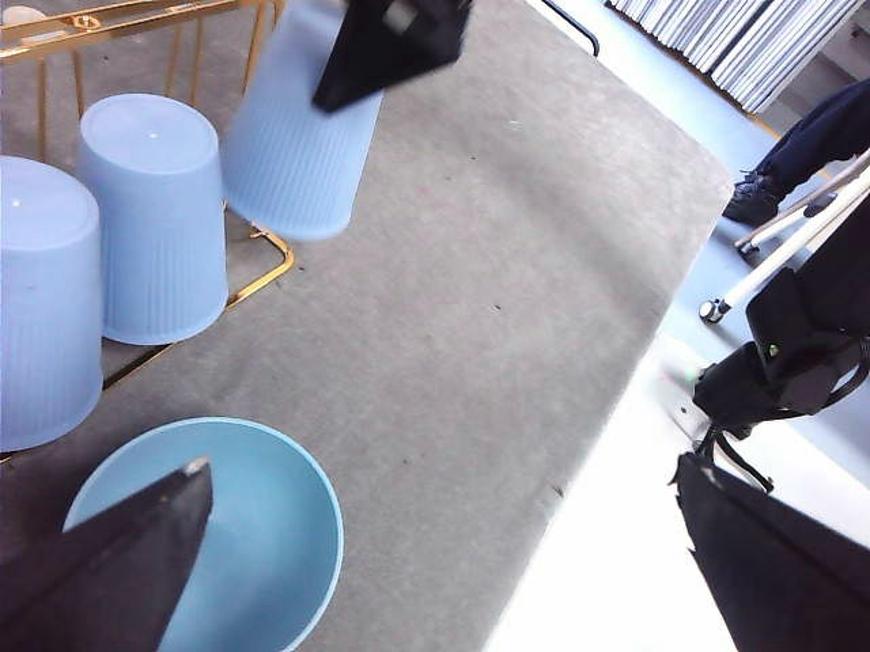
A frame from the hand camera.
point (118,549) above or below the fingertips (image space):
Below.
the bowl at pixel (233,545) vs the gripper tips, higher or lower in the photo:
Lower.
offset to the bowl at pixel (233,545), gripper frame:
112 mm left, 150 mm down and 159 mm forward.
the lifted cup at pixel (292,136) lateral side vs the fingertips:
Left.
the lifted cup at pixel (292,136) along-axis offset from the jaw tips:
239 mm.
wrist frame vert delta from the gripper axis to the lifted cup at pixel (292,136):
51 mm up.
